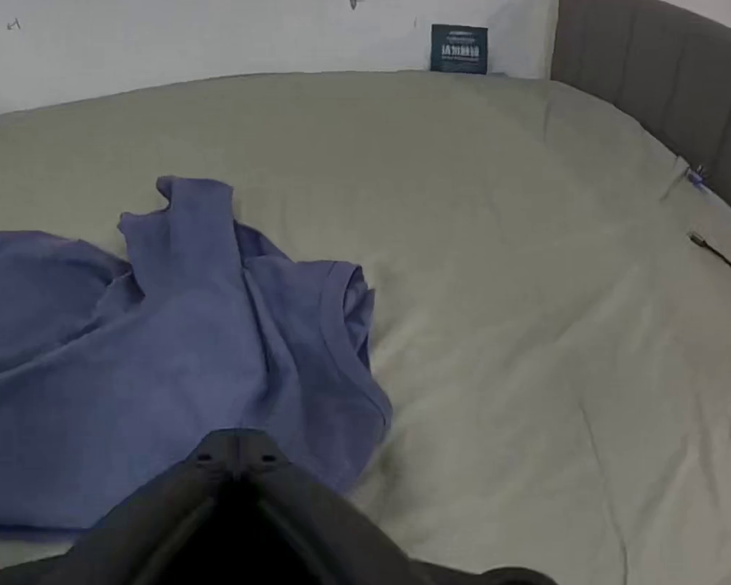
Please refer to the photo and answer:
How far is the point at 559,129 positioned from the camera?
0.699m

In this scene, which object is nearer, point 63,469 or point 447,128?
point 63,469

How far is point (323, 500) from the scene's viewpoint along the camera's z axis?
0.078m

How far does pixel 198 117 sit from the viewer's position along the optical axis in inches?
26.79

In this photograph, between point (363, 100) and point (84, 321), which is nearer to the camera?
point (84, 321)

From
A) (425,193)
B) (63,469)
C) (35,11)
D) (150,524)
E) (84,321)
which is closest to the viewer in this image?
(150,524)

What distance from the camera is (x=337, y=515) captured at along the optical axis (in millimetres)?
73

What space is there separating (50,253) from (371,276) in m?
0.350

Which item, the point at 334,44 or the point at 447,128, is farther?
the point at 334,44

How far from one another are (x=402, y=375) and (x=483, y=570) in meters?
0.160

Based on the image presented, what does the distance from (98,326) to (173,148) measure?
1.294ft

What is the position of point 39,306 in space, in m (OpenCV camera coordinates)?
(-0.314, 0.021, 0.310)

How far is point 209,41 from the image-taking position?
0.884 meters

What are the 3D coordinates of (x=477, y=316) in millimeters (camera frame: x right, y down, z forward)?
(104, 23, 375)

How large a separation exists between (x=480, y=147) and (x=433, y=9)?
2.029 ft

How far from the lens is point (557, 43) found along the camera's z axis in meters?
0.956

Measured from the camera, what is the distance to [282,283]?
13.38 inches

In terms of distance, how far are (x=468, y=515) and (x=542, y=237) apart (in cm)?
32.5

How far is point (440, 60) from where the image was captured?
1.048 metres

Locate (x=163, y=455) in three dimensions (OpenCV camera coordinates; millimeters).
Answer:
(-130, 115, 240)

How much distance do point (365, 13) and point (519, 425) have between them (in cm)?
103.8

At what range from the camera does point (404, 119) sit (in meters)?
0.698

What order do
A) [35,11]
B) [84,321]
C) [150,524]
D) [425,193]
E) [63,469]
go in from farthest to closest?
[35,11] → [425,193] → [84,321] → [63,469] → [150,524]
